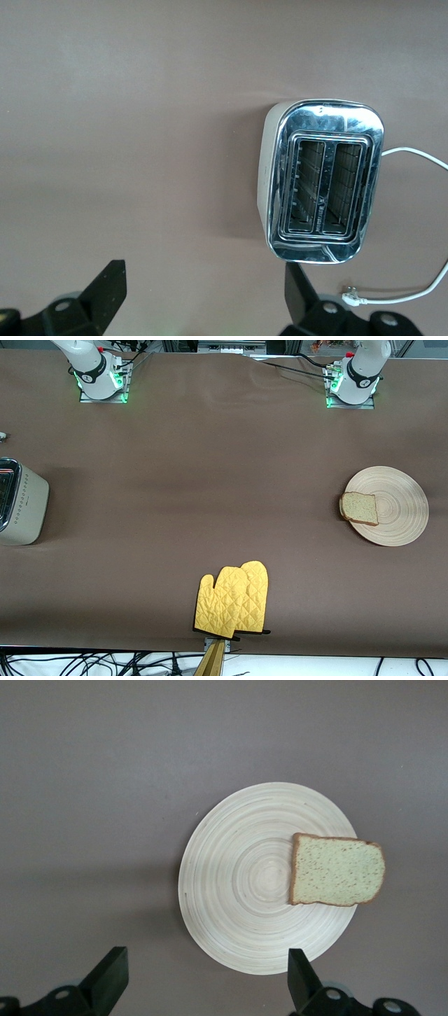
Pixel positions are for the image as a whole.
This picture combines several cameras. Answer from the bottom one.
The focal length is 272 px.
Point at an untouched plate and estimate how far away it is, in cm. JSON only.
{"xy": [238, 883], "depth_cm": 42.7}
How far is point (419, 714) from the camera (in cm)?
46.6
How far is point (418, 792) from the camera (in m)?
0.49
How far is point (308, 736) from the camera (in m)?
0.43
